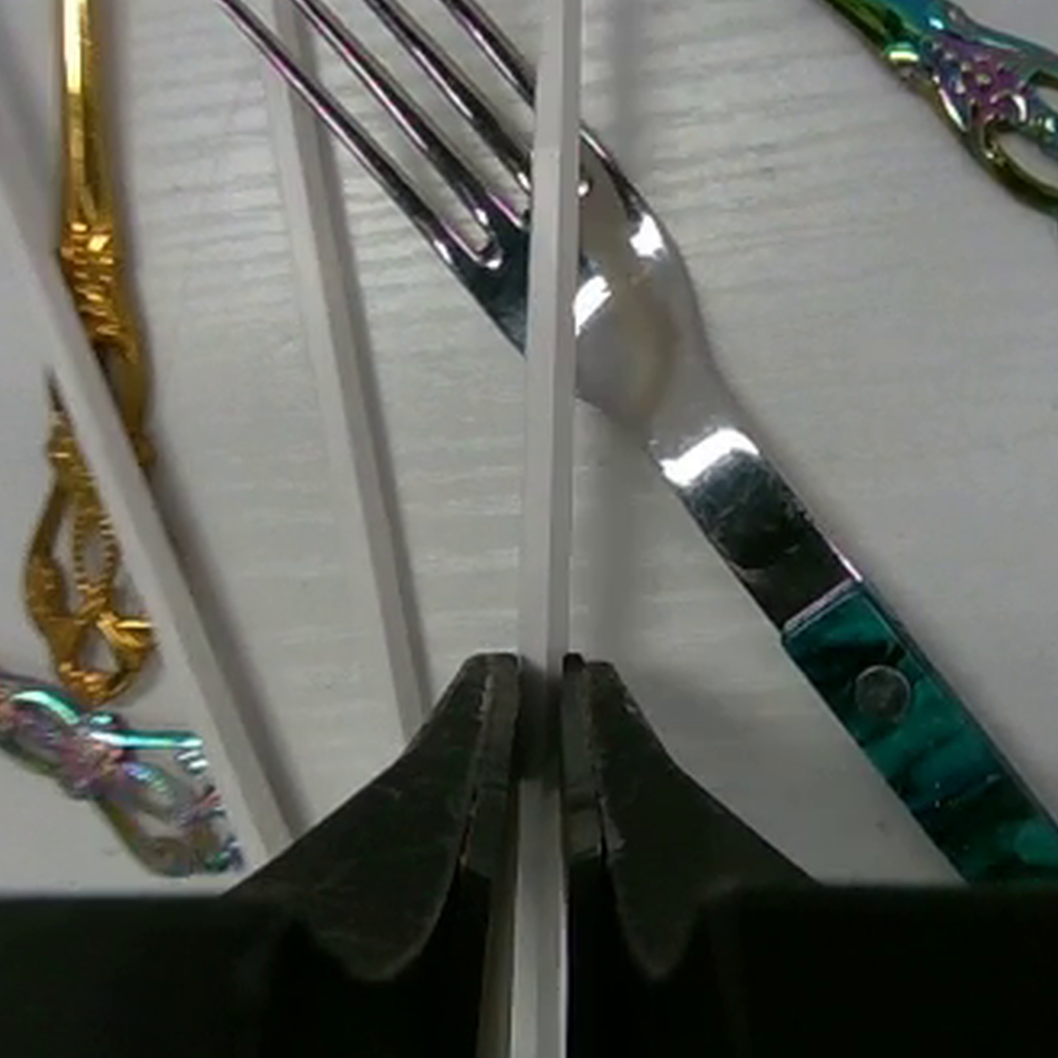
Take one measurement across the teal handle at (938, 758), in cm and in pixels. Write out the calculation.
True size ≈ 1.2 cm
Endpoints: (894, 793), (978, 728)
Apparent size = √((978 − 894)² + (793 − 728)²) = 106 px
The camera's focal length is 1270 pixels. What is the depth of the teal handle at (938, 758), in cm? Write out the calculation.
Depth = focal length × true size ÷ apparent size = 1270 × 1.2 ÷ 106 = 14.4 cm
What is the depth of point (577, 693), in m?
0.132
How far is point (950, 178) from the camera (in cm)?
14.6
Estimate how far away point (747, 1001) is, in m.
0.039
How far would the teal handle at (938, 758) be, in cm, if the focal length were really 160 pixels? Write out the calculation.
Depth = focal length × true size ÷ apparent size = 160 × 1.2 ÷ 106 = 1.8 cm
